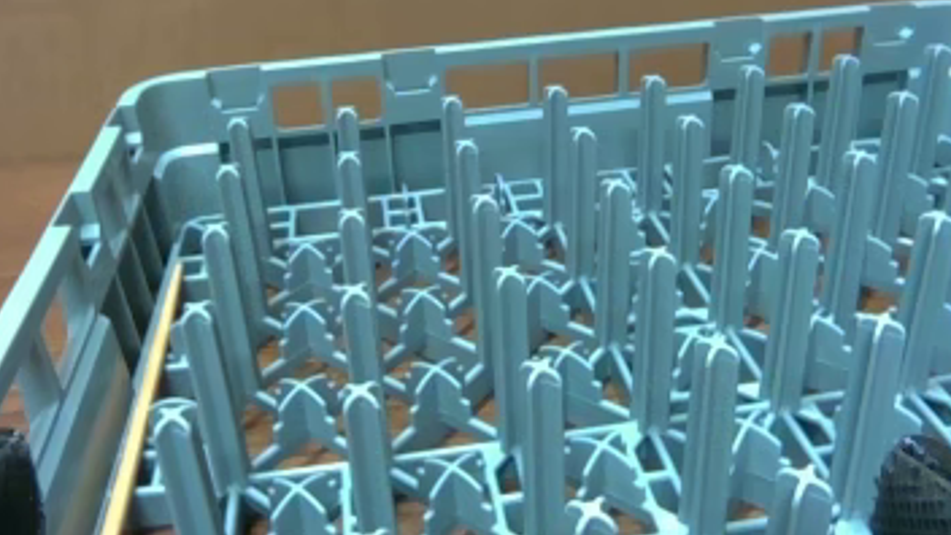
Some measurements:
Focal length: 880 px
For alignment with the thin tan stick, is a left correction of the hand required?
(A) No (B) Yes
(B) Yes
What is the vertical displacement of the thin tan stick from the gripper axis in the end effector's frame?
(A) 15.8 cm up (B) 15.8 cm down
(B) 15.8 cm down
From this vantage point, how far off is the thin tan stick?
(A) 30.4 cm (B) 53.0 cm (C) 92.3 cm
(A) 30.4 cm
